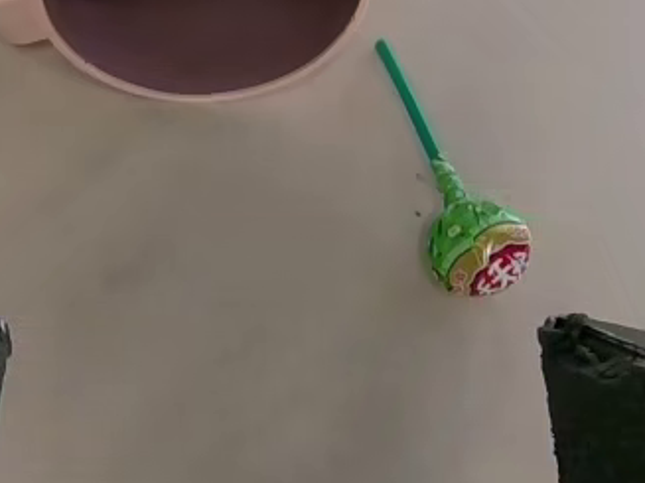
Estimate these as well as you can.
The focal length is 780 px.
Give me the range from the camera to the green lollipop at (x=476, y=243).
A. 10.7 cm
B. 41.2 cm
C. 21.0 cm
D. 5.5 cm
C

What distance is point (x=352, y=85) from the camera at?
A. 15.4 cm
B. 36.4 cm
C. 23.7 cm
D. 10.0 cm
C

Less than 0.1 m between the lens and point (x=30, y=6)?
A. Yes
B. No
B

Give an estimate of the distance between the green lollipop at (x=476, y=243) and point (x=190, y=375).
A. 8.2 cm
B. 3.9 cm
A

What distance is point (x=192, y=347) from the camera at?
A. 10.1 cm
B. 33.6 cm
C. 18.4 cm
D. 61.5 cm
C

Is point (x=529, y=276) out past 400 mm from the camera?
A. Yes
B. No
B

